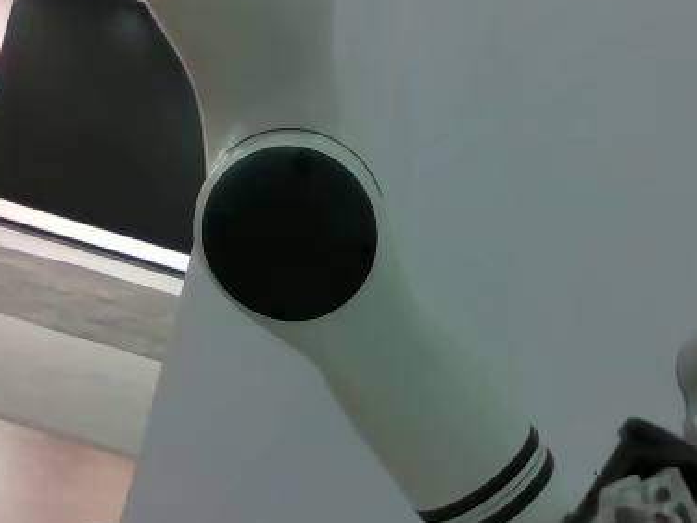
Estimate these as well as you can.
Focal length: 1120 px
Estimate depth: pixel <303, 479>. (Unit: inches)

Approximately 26.9 inches

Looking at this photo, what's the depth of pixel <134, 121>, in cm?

Approximately 386.4 centimetres

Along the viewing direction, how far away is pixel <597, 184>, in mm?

Approximately 657 millimetres

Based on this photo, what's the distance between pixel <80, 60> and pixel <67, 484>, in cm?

Approximately 163.6 centimetres

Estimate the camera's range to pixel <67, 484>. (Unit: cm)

Approximately 287.0 centimetres

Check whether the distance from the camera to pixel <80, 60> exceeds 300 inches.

No

